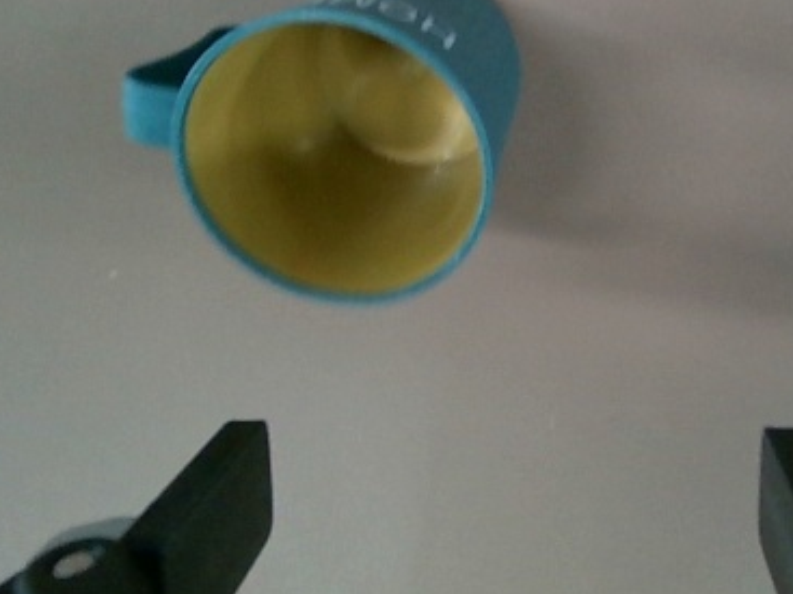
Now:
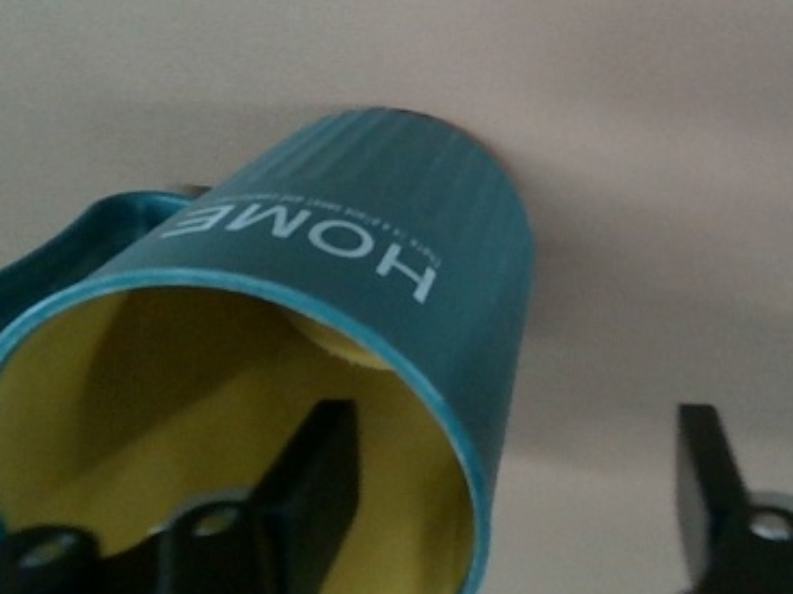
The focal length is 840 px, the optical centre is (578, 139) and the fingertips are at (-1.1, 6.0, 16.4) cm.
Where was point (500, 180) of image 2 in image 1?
[496, 10]
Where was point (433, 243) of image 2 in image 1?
[453, 25]
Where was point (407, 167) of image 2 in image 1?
out of view
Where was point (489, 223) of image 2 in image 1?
[490, 29]
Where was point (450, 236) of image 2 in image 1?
[465, 26]
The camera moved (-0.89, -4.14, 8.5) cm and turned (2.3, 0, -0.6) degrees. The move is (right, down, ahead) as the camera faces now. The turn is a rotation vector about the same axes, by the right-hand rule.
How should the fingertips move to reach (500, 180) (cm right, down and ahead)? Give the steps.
Same point in image 1: (496, 10)
Lens distortion: small
With the camera's turn undone = (496, 10) rotated by (-2.3, 0, 0.6) degrees = (498, 43)
Disparity in y = 43 - 180 = -137 px
Pixels from centre = 43 - 139 = -96 px
Depth = (focal length × move down - pixels from centre × move ahead) / disparity = (840 × (-4.14) - (-96) × 8.5) / (-137) = (-3477.6 - (-816)) / (-137) = -2661.6 / (-137) = 19.4 cm
Right of the camera = (x - centre x) × depth / focal length = (500 - 578) × 19.4 / 840 = -1.8 cm
Down from the camera = (y - centre y) × depth / focal length = (180 - 139) × 19.4 / 840 = 0.9 cm
From the fingertips = (right, down, depth) - fingertips = (-1.8, 0.9, 19.4) - (-1.1, 6.0, 16.4) = (-0.7, -5.1, 3.0) cm
Would closing now pinch that exact spot? no
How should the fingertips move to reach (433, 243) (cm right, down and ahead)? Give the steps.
Same point in image 1: (453, 25)
Lens distortion: small
With the camera's turn undone = (453, 25) rotated by (-2.3, 0, 0.6) degrees = (455, 58)
Disparity in y = 58 - 243 = -185 px
Pixels from centre = 58 - 139 = -81 px
Depth = (focal length × move down - pixels from centre × move ahead) / disparity = (840 × (-4.14) - (-81) × 8.5) / (-185) = (-3477.6 - (-688.5)) / (-185) = -2789.1 / (-185) = 15.1 cm
Right of the camera = (x - centre x) × depth / focal length = (433 - 578) × 15.1 / 840 = -2.6 cm
Down from the camera = (y - centre y) × depth / focal length = (243 - 139) × 15.1 / 840 = 1.9 cm
From the fingertips = (right, down, depth) - fingertips = (-2.6, 1.9, 15.1) - (-1.1, 6.0, 16.4) = (-1.5, -4.1, -1.3) cm
Would closing now pinch that exact spot? no
